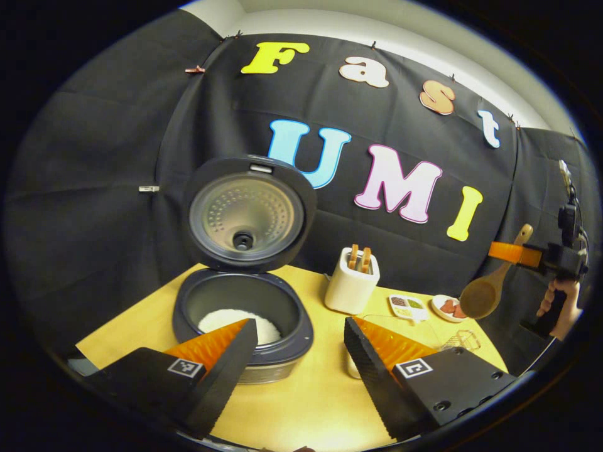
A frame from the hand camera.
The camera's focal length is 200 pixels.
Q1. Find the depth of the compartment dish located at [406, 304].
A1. ~61.7 centimetres

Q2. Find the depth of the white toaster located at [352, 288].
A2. ~52.0 centimetres

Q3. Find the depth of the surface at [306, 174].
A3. ~76.6 centimetres

